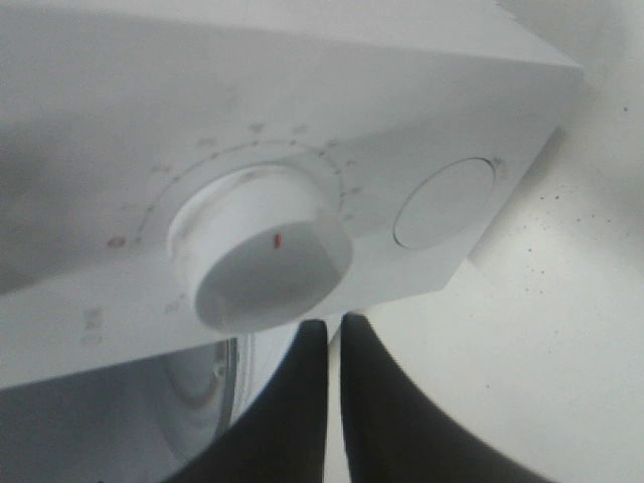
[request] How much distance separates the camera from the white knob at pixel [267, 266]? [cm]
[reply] 10.0 cm, roughly.
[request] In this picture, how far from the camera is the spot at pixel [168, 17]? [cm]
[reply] It's roughly 7.5 cm from the lens.
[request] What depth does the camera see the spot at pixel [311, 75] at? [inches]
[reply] The spot at pixel [311, 75] sits about 3.6 in away.
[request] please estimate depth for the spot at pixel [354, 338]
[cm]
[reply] Roughly 10.7 cm from the viewpoint.
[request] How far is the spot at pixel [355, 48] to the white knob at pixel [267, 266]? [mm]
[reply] approx 45 mm
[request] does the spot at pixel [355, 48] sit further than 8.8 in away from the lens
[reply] no
